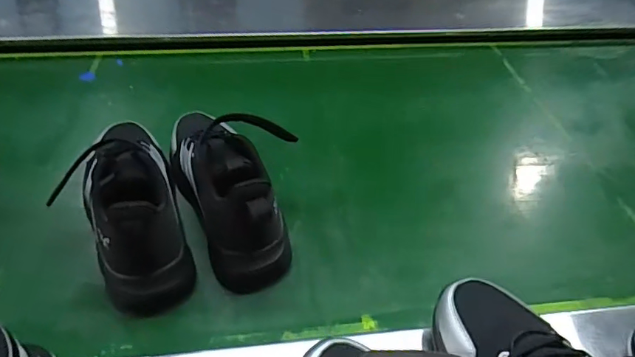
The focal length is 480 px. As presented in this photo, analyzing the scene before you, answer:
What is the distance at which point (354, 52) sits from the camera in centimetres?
80.8

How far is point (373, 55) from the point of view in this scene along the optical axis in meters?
0.805

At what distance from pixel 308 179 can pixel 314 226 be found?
0.242ft

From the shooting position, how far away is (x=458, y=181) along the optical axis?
1.987 feet

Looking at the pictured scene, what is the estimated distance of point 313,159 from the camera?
600mm

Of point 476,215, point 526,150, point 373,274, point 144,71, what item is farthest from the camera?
point 144,71

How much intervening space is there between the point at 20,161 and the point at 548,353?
0.580 meters

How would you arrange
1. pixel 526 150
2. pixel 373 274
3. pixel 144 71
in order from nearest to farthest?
pixel 373 274 → pixel 526 150 → pixel 144 71

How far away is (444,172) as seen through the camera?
0.619 meters

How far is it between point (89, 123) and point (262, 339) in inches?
15.58

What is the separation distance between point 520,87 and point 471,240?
1.111 feet

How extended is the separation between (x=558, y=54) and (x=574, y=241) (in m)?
0.423

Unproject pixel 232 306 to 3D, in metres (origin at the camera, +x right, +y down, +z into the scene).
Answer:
(-0.079, 0.118, 0.445)

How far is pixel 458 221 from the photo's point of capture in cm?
55.3

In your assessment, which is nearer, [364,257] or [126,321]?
[126,321]

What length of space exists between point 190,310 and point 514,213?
37.2cm

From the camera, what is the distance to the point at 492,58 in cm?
81.2

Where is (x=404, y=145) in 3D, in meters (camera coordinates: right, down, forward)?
(0.119, -0.045, 0.655)

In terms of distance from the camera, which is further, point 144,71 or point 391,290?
point 144,71

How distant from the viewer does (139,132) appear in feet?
1.824

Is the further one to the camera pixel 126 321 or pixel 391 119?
pixel 391 119

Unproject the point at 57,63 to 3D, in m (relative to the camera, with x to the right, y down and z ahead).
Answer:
(-0.406, -0.180, 0.752)

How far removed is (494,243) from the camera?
0.526 meters
